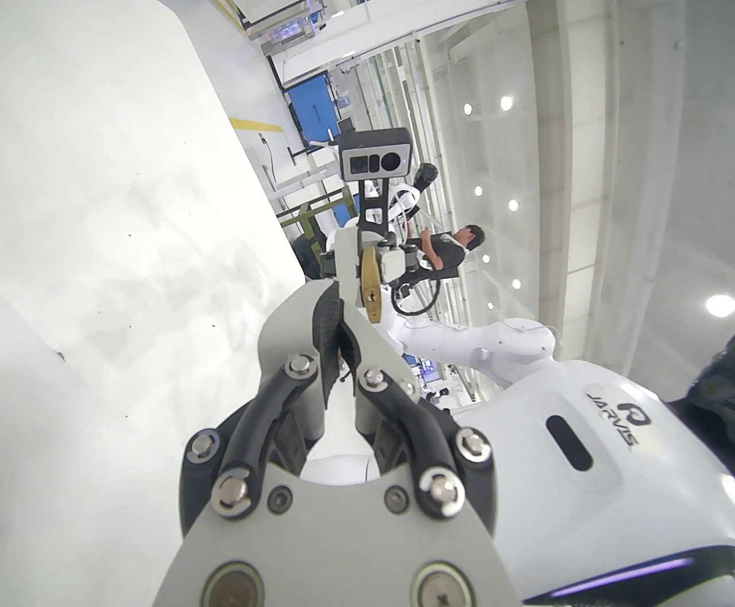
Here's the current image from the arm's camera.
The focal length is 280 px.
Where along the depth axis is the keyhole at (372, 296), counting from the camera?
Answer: 181 millimetres
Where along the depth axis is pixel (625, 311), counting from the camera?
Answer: 3232 millimetres
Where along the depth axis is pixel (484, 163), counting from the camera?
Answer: 4582 millimetres
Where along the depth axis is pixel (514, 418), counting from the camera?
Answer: 368 millimetres
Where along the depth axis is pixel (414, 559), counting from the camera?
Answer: 49 millimetres
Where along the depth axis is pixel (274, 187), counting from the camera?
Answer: 2961 millimetres
